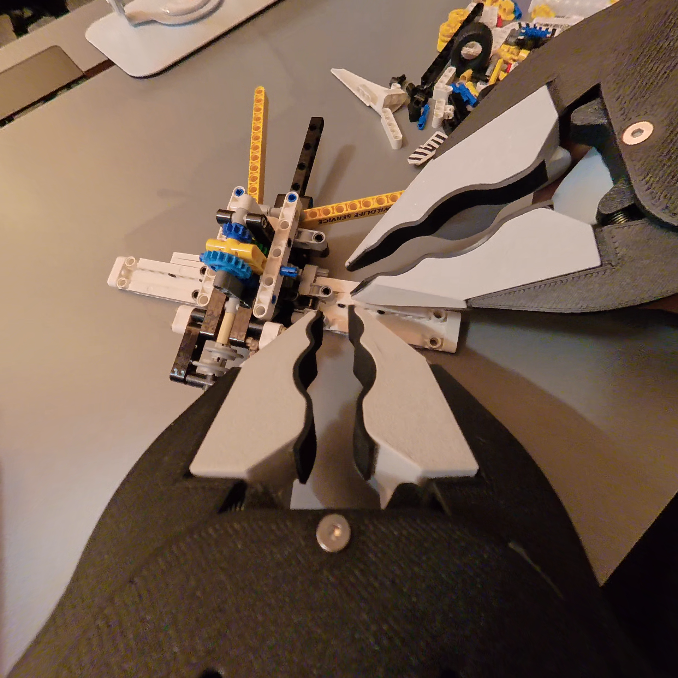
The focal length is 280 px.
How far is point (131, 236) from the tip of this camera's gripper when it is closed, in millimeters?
188

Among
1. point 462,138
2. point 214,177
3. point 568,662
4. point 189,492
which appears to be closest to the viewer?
point 568,662

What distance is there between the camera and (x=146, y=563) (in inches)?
1.83

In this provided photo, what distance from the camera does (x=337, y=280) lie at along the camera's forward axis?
6.85 inches

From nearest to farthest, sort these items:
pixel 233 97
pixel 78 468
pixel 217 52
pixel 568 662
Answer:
1. pixel 568 662
2. pixel 78 468
3. pixel 233 97
4. pixel 217 52

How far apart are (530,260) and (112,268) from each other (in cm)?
26.2

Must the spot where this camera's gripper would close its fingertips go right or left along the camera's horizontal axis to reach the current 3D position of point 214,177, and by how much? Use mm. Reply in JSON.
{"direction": "left", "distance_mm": 103}

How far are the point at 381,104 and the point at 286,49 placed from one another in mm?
152

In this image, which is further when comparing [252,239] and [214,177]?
[214,177]

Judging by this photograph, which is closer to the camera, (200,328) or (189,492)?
(189,492)

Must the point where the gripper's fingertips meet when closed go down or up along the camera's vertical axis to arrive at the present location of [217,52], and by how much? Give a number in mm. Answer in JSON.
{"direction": "up", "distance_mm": 290}

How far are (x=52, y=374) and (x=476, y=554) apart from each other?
0.251 meters

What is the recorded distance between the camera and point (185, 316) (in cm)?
14.7

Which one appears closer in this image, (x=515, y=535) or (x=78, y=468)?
(x=515, y=535)

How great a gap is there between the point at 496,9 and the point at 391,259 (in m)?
0.279

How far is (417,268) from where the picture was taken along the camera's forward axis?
4.89 inches

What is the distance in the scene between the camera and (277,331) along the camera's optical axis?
5.44 inches

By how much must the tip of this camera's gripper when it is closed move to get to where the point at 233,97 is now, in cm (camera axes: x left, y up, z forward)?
(10.1, 21.6, 11.9)

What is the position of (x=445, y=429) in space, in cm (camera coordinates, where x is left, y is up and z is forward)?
(-2.8, -2.3, 7.4)

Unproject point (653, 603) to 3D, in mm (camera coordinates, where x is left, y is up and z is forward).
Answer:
(-127, -106, 115)

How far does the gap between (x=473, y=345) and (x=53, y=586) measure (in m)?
0.250

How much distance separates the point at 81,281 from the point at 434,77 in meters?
0.326

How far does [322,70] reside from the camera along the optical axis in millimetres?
271

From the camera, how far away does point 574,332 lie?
15.9cm

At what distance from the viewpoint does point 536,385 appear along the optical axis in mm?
151

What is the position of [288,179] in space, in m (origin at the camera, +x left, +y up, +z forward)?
(0.040, 0.127, 0.225)

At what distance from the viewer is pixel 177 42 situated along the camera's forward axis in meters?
0.311
